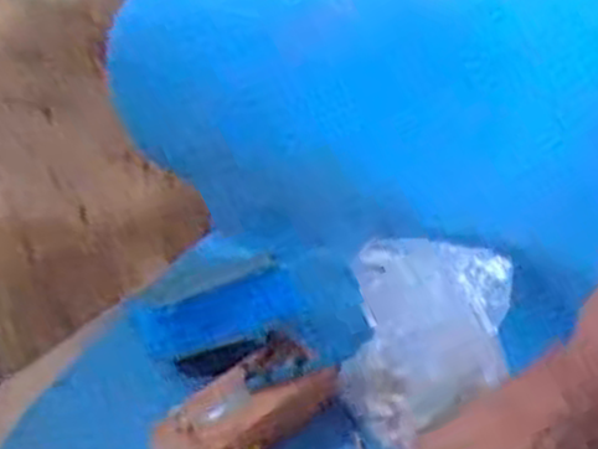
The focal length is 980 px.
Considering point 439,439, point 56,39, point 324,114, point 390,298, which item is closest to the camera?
point 439,439

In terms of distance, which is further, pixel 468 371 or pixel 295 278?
pixel 295 278

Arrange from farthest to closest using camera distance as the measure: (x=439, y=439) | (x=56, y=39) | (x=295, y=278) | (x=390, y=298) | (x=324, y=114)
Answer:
(x=56, y=39), (x=324, y=114), (x=295, y=278), (x=390, y=298), (x=439, y=439)

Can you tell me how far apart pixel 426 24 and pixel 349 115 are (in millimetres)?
99

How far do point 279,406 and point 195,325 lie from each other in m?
0.087

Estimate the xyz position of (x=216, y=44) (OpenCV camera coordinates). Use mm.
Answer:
(-62, -136, 753)

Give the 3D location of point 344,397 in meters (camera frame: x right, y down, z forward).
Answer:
(0.032, 0.122, 0.687)

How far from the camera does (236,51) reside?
2.487ft

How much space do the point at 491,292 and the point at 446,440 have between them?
0.489 ft

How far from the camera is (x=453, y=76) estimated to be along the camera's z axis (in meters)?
0.834

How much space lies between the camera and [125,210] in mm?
1072

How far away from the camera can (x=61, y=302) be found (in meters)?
1.164

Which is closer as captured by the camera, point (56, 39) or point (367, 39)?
point (367, 39)

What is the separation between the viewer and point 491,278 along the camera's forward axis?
0.664 m

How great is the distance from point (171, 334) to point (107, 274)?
45.3 centimetres

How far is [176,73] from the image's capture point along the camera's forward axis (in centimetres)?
76.6

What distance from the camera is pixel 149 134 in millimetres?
803

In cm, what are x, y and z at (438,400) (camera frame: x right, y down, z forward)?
(9.3, 11.8, 65.1)

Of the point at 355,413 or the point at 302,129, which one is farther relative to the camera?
the point at 302,129

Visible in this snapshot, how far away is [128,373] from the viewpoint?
718mm

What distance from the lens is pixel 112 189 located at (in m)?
1.057

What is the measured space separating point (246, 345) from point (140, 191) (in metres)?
0.388

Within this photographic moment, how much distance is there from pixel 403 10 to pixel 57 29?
20.62 inches
